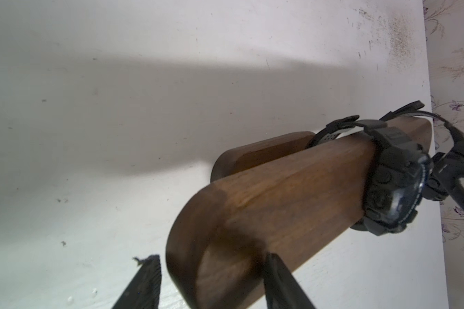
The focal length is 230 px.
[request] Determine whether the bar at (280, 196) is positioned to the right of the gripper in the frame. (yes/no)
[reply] yes
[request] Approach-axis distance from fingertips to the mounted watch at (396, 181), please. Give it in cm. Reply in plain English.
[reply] Measured along the approach axis, the fingertips are short of the mounted watch at (396, 181) by 4.6 centimetres.
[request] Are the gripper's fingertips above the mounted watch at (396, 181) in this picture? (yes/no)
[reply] No.
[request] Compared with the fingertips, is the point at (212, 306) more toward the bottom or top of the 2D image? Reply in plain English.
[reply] The point at (212, 306) is nearer the bottom of the 2D image than the fingertips.
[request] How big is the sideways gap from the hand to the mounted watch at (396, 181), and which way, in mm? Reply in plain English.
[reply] The off-center distance of the mounted watch at (396, 181) from the gripper centerline is 106 millimetres right.
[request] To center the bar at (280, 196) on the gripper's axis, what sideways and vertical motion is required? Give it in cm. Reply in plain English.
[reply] The in-plane displacement from the gripper axis to the bar at (280, 196) amounts to 2.8 centimetres right and 2.2 centimetres up.
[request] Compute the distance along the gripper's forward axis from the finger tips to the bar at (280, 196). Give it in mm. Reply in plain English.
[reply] The approach depth from the fingertips to the bar at (280, 196) is about 14 millimetres.
